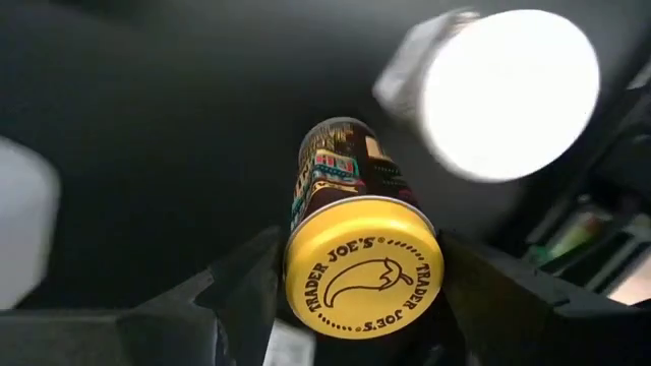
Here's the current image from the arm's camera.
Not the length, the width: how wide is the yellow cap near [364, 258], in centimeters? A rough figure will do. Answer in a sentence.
The true width of the yellow cap near [364, 258] is 4 centimeters.
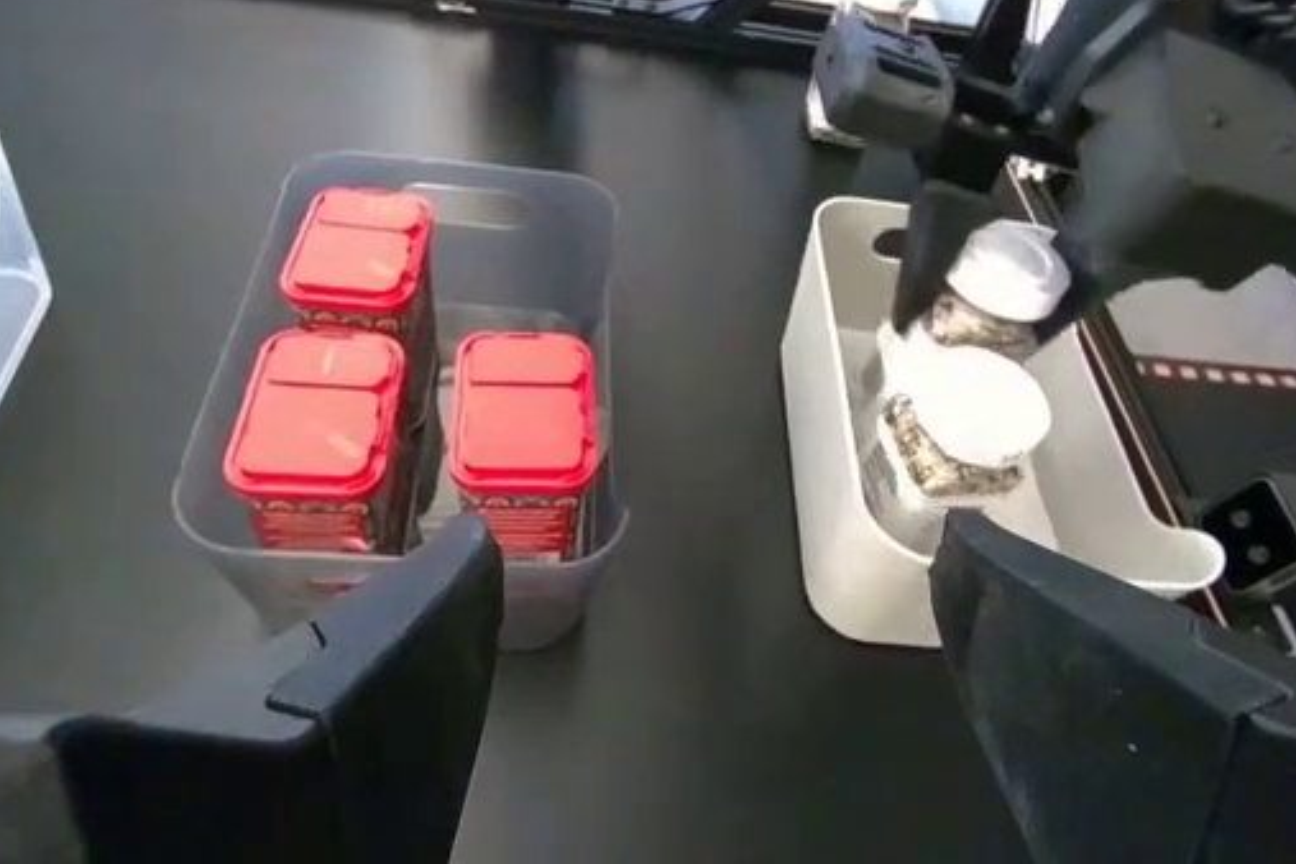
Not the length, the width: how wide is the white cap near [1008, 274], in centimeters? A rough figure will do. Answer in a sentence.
The true width of the white cap near [1008, 274] is 4 centimeters.
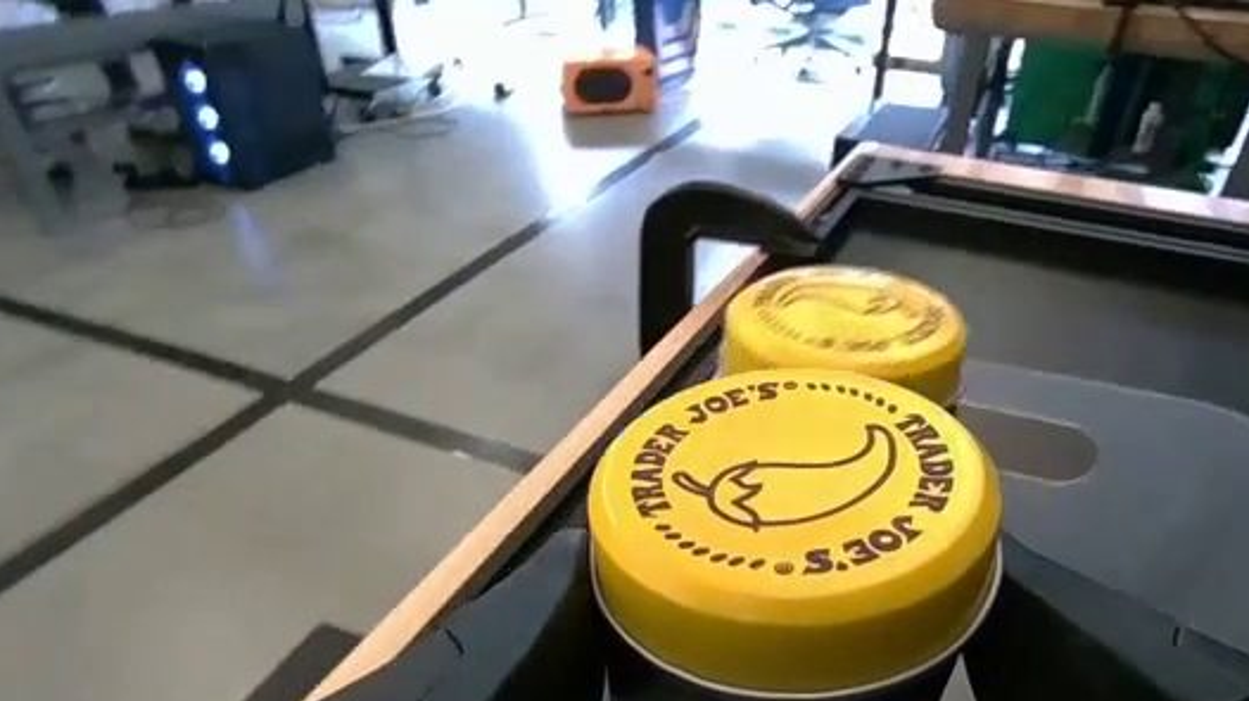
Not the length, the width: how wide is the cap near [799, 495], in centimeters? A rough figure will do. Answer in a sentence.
The true width of the cap near [799, 495] is 4 centimeters.
